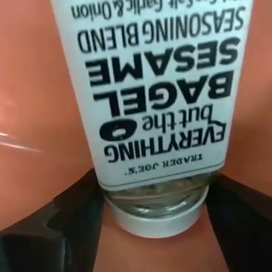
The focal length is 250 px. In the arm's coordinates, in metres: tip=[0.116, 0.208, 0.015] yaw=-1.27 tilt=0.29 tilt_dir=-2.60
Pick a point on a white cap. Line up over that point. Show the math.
White cap: pixel (158, 224)
Where the gripper would land: (154, 179)
Gap right in the image ~ -0.002 m
Gap up in the image ~ -0.004 m
Image right, in the arm's axes = (cos(yaw), sin(yaw)) = (cos(-1.27), sin(-1.27)) = (0.296, -0.955)
Image up, in the arm's axes = (-sin(yaw), cos(yaw)) = (0.955, 0.296)
Move = gap right * image right + gap up * image up = -0.002 * (0.296, -0.955) + (-0.004) * (0.955, 0.296) = (-0.004, 0.001) m
New position = tip + move = (0.116, 0.208) + (-0.004, 0.001) = (0.112, 0.209) m
Distance to move = sqrt((-0.004)**2 + 0.001**2) = 0.004 m
Lined up before moving (within 0.02 m)? 0.004 < 0.02, so yes
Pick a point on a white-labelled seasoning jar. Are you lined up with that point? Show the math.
White-labelled seasoning jar: pixel (150, 99)
Where the gripper would land: (154, 179)
Gap right in the image ~ -0.007 m
Gap up in the image ~ 0.049 m
Image right, in the arm's axes = (cos(yaw), sin(yaw)) = (cos(-1.27), sin(-1.27)) = (0.296, -0.955)
Image up, in the arm's axes = (-sin(yaw), cos(yaw)) = (0.955, 0.296)
Move = gap right * image right + gap up * image up = -0.007 * (0.296, -0.955) + 0.049 * (0.955, 0.296) = (0.045, 0.021) m
New position = tip + move = (0.116, 0.208) + (0.045, 0.021) = (0.161, 0.229) m
Distance to move = sqrt(0.045**2 + 0.021**2) = 0.050 m
Lined up (within 0.02 m)? 0.050 >= 0.02, so no
